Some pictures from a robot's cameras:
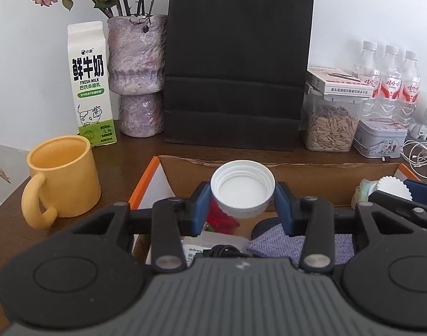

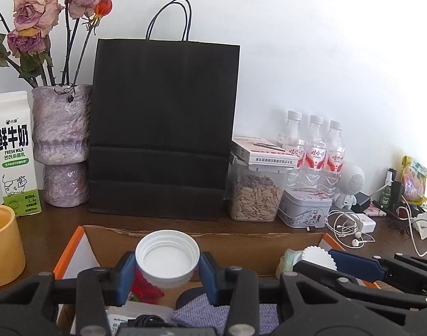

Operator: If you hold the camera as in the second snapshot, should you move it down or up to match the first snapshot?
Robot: Down
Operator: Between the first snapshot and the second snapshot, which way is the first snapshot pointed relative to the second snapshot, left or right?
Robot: Left
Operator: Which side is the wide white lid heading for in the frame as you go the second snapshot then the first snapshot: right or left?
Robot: Right
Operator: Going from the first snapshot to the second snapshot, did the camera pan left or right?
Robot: Right
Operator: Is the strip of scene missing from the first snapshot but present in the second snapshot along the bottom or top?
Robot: Top
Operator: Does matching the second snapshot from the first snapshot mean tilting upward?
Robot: Yes
